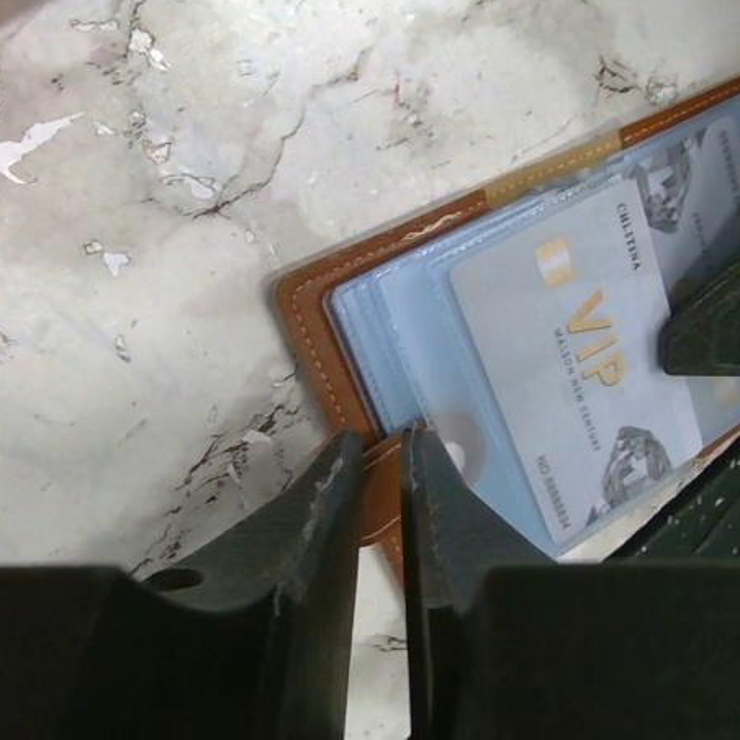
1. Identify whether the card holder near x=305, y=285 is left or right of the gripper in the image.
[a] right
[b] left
b
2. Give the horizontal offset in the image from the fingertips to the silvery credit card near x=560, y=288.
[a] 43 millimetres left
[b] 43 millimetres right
b
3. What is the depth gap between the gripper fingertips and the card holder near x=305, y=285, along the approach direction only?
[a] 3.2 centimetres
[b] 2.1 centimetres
a
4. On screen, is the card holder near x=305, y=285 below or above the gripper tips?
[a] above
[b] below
a
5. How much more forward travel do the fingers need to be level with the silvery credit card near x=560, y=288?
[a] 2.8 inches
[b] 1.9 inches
b
